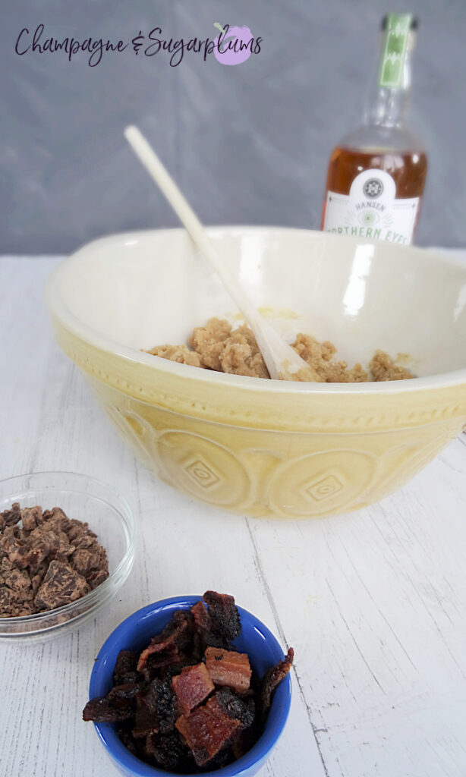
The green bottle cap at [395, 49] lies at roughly 52.7 cm from the camera.
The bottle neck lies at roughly 59.6 cm from the camera.
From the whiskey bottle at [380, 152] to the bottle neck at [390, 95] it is 6.0 cm.
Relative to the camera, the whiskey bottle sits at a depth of 57.7 cm.
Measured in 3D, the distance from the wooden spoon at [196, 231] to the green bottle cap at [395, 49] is 20.8 cm.
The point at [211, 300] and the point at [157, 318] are 4.9 cm apart.
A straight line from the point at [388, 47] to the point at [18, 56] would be 48.2 cm long.
